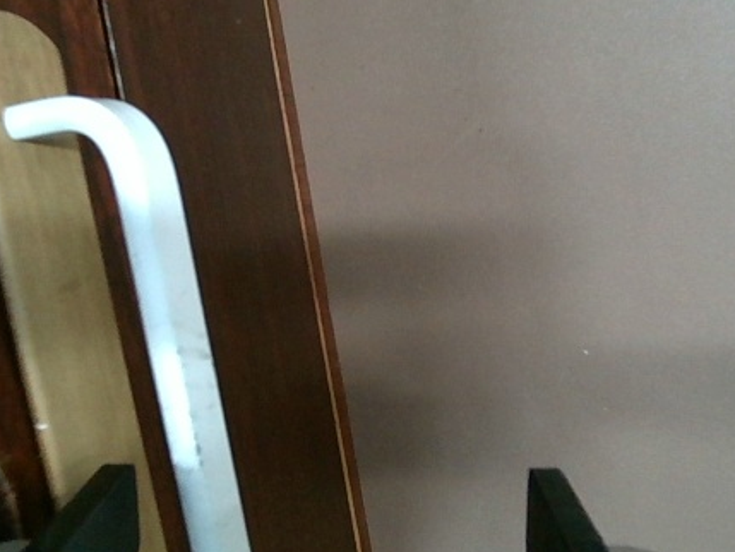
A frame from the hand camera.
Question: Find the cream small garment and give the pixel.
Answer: No cream small garment in view, so I can't say.

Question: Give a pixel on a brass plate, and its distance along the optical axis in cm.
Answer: x=45, y=280, 14.6cm

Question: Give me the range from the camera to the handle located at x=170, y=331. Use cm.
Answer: Roughly 13.9cm from the viewpoint.

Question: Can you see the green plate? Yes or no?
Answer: no

